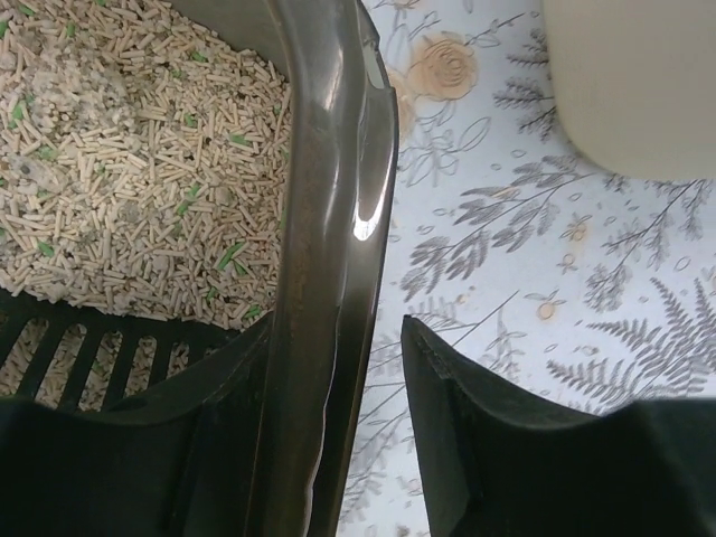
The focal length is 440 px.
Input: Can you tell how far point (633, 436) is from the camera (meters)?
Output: 0.035 meters
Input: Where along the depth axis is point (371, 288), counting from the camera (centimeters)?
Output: 10.5 centimeters
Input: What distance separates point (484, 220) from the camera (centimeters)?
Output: 20.2 centimeters
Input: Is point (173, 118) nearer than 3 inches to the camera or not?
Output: no
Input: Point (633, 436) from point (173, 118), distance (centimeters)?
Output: 18.0 centimeters
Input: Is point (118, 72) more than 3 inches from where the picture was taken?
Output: yes
